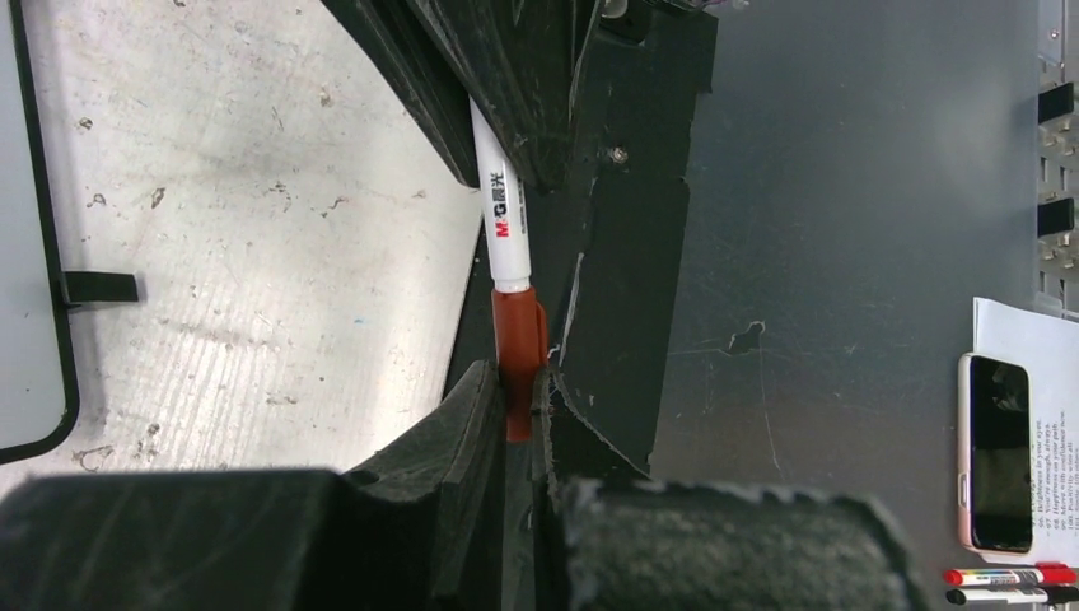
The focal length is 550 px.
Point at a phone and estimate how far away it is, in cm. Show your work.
Location: (994, 381)
Endpoints: (995, 360), (995, 551)
Apparent span = 551 - 360 = 191 px
Actual span ~ 15.2 cm
Depth = focal length * actual span / apparent span = 550 * 15.2 / 191 = 43.8 cm
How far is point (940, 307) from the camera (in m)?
0.45
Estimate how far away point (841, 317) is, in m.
0.41
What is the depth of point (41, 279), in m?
0.22
